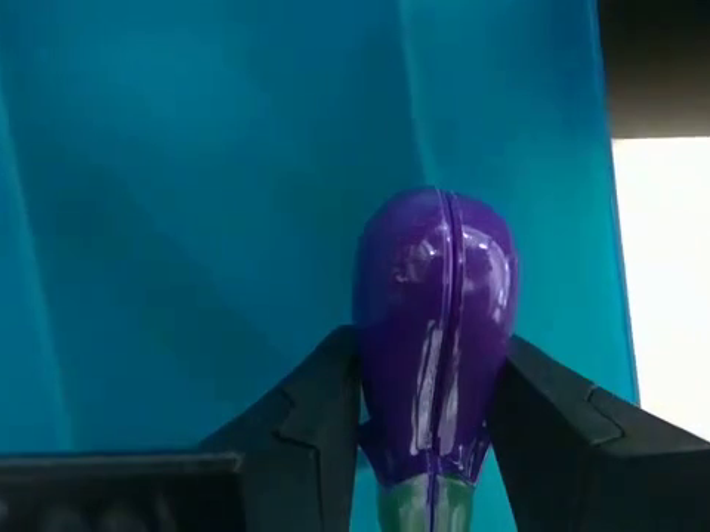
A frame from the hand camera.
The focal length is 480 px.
Between the point at (462, 147) and the point at (130, 36), the one closer to the camera is the point at (130, 36).
The photo places the point at (86, 70) at a depth of 12.4 centimeters.
Of the point at (432, 243) and the point at (98, 64), the lower depth value goes to the point at (432, 243).
The distance of the point at (130, 36) from the point at (432, 243) is about 10.1 centimeters.
The depth of the point at (444, 386) is 8.1 centimeters.
The range from the camera to the point at (385, 308) is 8.2 centimeters.
The point at (385, 308) and the point at (98, 64) sit about 10.0 centimeters from each other.
